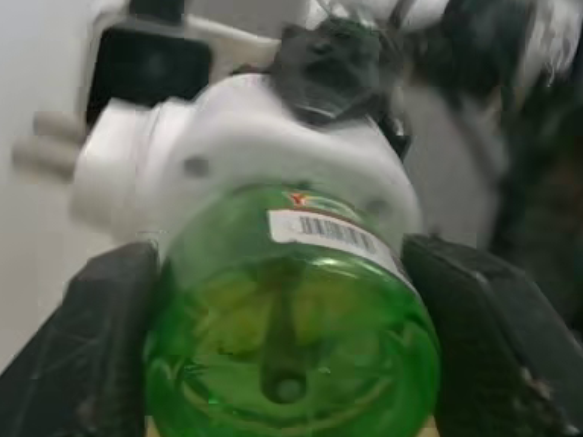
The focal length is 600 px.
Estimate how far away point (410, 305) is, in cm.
7.6
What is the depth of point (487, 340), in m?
0.069
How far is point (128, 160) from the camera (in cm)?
12.2
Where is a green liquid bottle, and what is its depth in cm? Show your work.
Pixel: (291, 354)
Opposite edges: (156, 316), (438, 372)
Apparent size = √((438 − 156)² + (372 − 316)²) = 288 px
Real size ≈ 3.8 cm
Distance = focal length × real size ÷ apparent size = 600 × 3.8 ÷ 288 = 7.9 cm
